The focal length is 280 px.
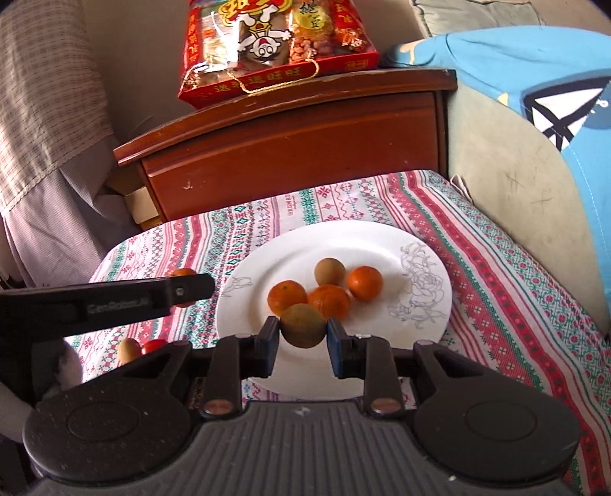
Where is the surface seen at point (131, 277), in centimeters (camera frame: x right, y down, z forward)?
(-24.5, 3.0, 35.7)

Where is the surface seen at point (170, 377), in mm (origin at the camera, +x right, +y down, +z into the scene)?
(-35, 32, 65)

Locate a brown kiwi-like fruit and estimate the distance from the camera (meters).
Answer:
(303,324), 0.136 meters

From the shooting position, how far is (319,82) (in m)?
0.295

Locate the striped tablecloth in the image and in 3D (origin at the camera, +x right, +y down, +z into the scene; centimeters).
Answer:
[497, 275], at (17.5, 1.7, 21.1)

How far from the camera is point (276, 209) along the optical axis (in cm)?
38.6

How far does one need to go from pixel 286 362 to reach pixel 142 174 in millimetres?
357

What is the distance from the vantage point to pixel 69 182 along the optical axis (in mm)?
418

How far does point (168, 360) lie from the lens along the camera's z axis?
0.078m

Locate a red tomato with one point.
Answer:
(153, 345)

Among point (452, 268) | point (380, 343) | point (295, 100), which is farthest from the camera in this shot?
point (295, 100)

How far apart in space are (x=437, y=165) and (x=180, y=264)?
1.283 feet

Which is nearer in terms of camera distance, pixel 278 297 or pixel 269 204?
pixel 278 297

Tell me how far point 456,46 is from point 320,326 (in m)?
0.372

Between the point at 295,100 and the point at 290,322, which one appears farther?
the point at 295,100

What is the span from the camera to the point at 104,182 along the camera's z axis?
0.503 meters

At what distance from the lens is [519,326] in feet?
0.555

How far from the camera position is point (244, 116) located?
317 millimetres

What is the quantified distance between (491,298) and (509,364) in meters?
0.064

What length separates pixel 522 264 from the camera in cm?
20.4
